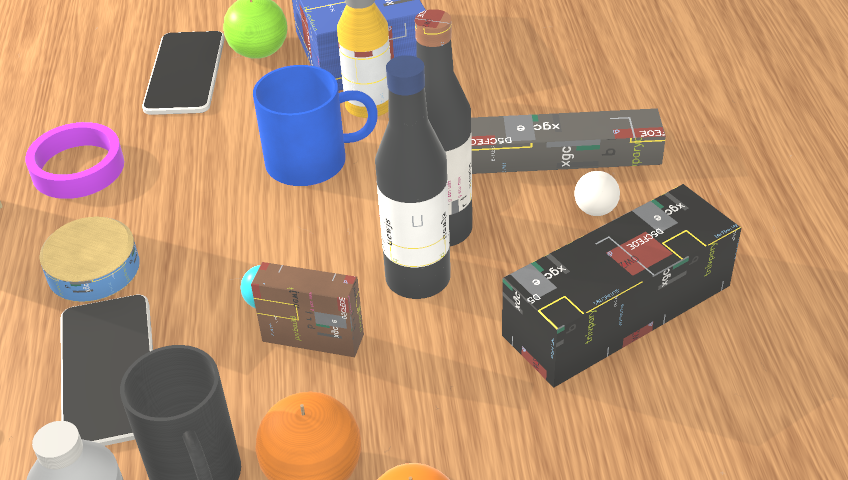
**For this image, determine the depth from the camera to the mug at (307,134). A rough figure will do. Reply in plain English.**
Estimated at 1.12 m.

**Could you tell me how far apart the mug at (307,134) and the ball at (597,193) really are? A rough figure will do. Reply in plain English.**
Just about 0.28 m.

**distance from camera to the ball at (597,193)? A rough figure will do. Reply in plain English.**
Its depth is about 1.08 m.

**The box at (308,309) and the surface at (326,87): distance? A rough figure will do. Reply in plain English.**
Estimated: 0.29 m.

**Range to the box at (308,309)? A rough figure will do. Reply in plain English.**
0.96 m.

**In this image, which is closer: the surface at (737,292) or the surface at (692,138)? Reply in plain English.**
Pretty sure it's the surface at (737,292).

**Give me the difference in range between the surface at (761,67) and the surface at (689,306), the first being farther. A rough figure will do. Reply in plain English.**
Something like 0.26 m.

